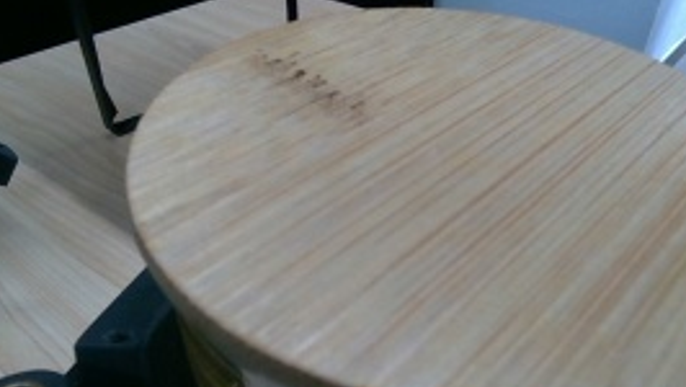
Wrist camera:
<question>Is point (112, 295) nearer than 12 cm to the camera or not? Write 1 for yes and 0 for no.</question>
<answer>0</answer>
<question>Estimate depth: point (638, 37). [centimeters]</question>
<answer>About 165.5 cm.</answer>
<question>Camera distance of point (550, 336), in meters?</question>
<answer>The camera is 0.044 m from point (550, 336).</answer>
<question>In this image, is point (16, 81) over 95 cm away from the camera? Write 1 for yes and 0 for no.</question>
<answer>0</answer>
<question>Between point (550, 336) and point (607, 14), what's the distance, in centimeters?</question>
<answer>My estimate is 187.9 cm.</answer>
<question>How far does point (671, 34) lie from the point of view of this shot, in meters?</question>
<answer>1.874 m.</answer>
